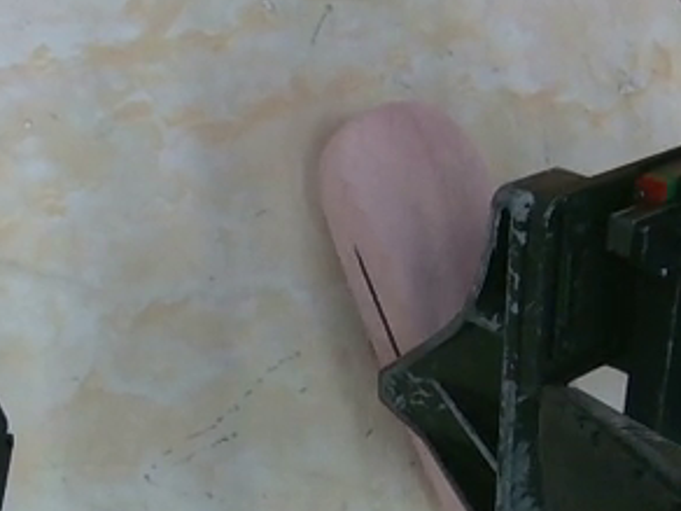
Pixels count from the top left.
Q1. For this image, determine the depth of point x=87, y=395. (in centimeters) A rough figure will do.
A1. Roughly 28 centimeters from the viewpoint.

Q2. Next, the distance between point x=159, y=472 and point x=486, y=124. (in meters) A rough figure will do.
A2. Somewhere around 0.19 meters.

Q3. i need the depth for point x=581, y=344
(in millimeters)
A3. 222 millimeters, roughly.

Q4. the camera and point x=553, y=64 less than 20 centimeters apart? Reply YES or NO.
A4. NO

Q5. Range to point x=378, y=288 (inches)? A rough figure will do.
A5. I'd estimate 12 inches.

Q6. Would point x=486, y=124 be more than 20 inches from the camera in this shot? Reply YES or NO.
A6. NO

